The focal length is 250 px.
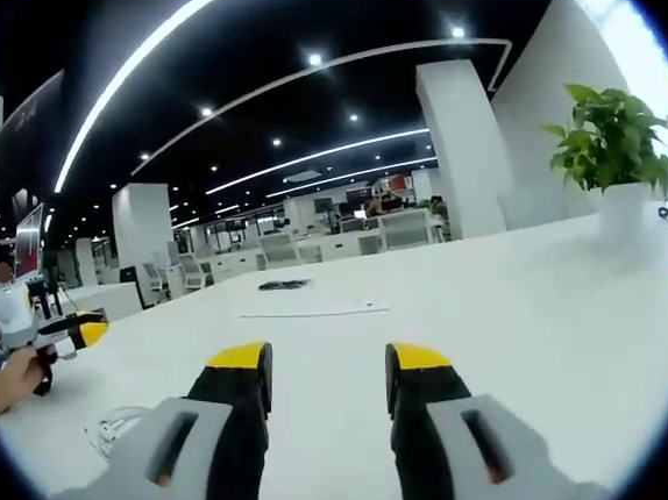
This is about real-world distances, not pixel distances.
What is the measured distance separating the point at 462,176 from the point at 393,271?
196.4cm

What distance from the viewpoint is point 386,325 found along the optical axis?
0.33 meters

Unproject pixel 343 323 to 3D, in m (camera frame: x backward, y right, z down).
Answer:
(-0.361, 0.015, 0.113)

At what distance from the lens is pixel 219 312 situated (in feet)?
1.68

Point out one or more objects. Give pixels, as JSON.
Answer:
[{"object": "potted green plant", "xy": [608, 163]}, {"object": "earphones", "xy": [113, 426]}]

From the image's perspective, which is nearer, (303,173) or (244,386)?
(244,386)

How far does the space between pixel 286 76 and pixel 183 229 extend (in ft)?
13.60

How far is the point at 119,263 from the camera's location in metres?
3.48

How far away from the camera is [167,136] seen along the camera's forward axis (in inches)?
112.46

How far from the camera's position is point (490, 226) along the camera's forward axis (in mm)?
2019

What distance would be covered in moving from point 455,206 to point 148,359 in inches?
98.56

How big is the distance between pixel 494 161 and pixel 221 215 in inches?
192.04

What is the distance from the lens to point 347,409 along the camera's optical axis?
174 millimetres

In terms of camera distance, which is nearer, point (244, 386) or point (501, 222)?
point (244, 386)

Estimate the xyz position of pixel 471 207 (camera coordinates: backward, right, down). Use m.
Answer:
(-2.068, 1.332, -0.397)

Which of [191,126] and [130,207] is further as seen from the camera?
[130,207]

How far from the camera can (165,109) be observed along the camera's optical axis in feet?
7.41

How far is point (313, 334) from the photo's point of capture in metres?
0.34
